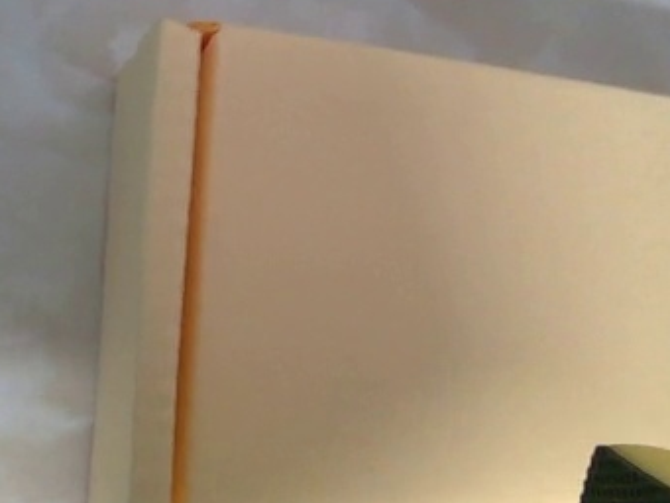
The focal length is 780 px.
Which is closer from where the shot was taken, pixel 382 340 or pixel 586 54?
pixel 382 340

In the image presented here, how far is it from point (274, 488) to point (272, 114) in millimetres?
51

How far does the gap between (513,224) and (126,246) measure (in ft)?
0.195

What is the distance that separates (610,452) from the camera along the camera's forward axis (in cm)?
9.6

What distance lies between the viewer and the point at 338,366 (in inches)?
4.37

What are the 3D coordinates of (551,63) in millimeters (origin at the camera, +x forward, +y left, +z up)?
(181, -48, 43)

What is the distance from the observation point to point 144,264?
3.92 inches

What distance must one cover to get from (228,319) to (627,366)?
0.070m

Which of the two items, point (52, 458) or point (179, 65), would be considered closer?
point (179, 65)

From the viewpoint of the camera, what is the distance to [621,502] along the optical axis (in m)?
0.094

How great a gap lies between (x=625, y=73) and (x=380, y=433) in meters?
0.120

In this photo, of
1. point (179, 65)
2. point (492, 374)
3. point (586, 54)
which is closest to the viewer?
point (179, 65)

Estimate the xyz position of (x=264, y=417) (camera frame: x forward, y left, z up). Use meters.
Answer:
(0.106, 0.010, -0.022)

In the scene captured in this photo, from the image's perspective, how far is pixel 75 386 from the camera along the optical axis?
13.4 centimetres

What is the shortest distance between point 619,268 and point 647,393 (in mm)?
22

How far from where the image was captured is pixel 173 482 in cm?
10.2

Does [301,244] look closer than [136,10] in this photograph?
Yes

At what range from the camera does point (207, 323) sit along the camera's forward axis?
102 mm

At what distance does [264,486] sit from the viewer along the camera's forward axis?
0.348 ft

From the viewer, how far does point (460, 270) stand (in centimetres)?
12.0

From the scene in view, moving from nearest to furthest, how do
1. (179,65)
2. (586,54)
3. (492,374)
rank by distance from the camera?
1. (179,65)
2. (492,374)
3. (586,54)

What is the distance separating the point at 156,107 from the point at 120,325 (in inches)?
1.44

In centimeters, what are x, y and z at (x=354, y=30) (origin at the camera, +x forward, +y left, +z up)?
(15.7, -0.4, 4.5)
